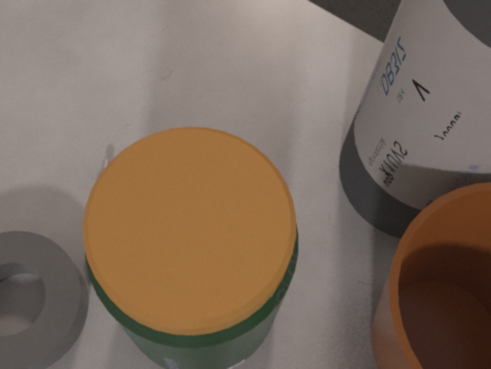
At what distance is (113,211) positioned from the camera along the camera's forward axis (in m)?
0.192

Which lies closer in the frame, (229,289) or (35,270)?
(229,289)

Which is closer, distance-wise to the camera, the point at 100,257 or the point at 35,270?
the point at 100,257

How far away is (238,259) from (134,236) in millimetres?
32

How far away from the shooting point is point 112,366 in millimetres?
282

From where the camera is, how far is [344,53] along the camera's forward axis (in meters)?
0.351

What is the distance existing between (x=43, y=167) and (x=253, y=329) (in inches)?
6.49

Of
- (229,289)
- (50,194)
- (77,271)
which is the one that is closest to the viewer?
(229,289)

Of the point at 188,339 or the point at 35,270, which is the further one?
the point at 35,270

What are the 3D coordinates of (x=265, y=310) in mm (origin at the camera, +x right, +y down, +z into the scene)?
(6, 40, 200)

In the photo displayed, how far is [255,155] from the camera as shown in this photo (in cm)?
20.1

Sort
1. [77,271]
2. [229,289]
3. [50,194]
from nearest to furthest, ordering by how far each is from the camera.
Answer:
[229,289] → [77,271] → [50,194]

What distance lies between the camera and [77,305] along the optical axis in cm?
27.3

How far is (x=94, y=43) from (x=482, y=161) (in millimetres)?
219

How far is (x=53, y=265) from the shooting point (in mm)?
279

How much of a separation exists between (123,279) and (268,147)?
15.8cm

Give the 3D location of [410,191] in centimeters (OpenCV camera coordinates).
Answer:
(6.9, 0.3, 26.2)

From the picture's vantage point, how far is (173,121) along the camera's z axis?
330 mm

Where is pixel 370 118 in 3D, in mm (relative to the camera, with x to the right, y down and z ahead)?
(51, -27, 257)

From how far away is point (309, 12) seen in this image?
1.182 ft

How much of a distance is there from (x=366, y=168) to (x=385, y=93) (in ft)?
0.167

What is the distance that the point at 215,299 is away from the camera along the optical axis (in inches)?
7.19

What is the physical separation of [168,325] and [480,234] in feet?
0.466
